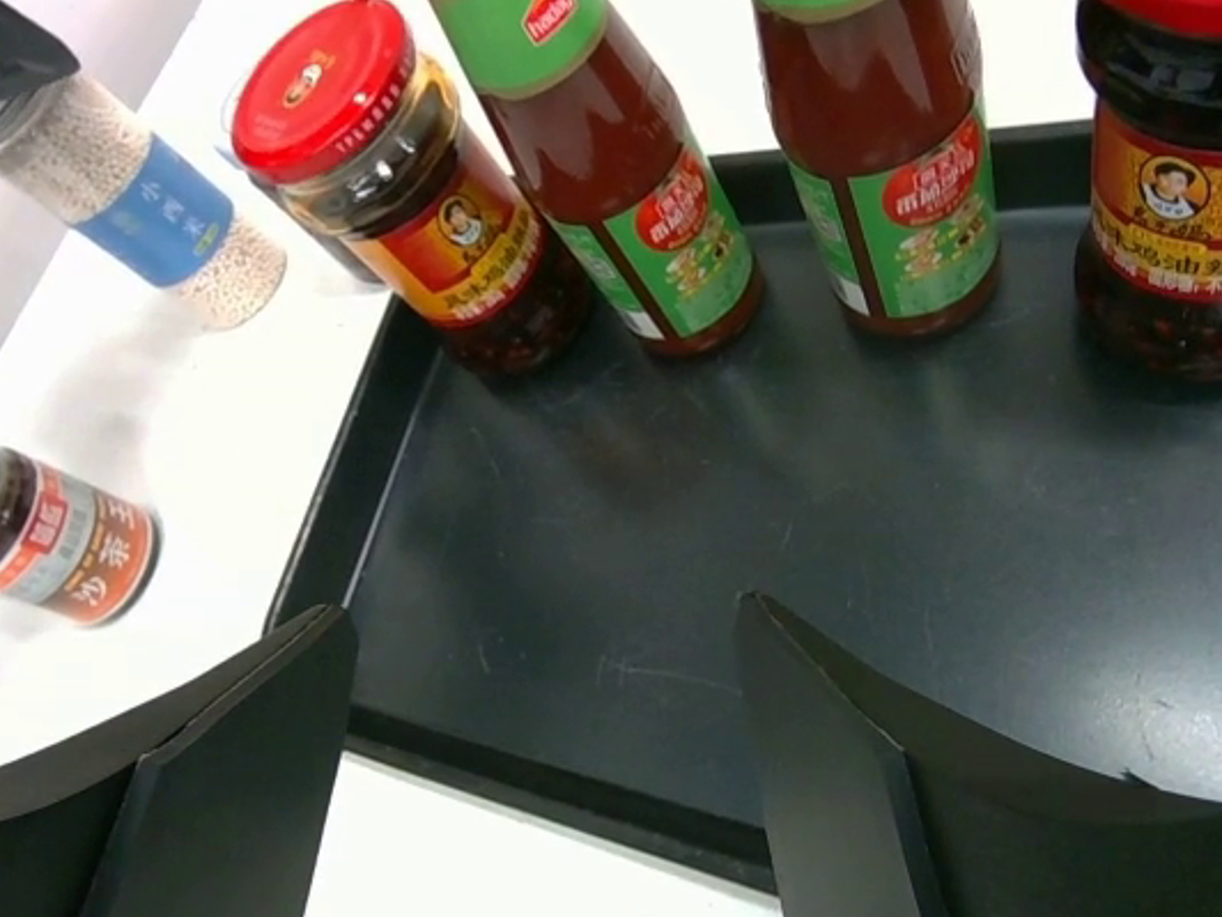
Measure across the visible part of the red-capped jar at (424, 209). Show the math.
Physical size: about 13.9 cm
Edges: (280, 40), (549, 357)
Apparent size = sqrt((549 - 280)^2 + (357 - 40)^2) = 416 px
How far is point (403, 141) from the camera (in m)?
0.265
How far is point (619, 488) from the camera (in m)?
0.325
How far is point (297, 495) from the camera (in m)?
0.402
